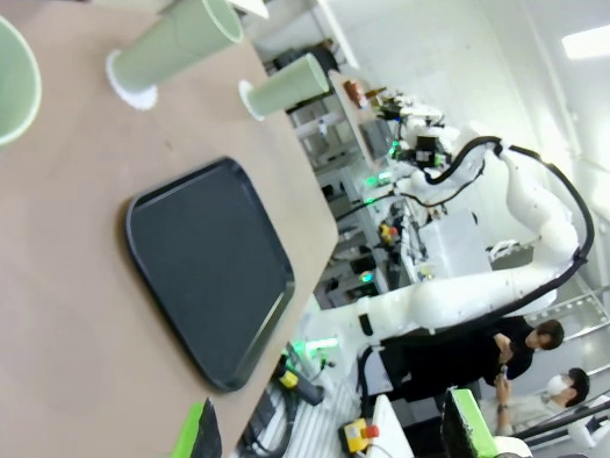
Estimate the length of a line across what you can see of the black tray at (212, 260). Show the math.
Physical size: about 26.4 cm
Edge pixels: (172, 181), (260, 357)
Size in the image = sqrt((260 - 172)^2 + (357 - 181)^2) = 197 px
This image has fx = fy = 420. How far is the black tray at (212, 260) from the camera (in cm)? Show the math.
Distance from the camera = focal length * physical size / size in the image = 420 * 26.4 / 197 = 56.3 cm
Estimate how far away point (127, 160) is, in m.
0.46
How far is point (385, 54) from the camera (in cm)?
462.6
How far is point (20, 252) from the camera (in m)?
0.30
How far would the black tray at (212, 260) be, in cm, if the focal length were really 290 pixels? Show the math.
Distance from the camera = focal length * physical size / size in the image = 290 * 26.4 / 197 = 38.9 cm
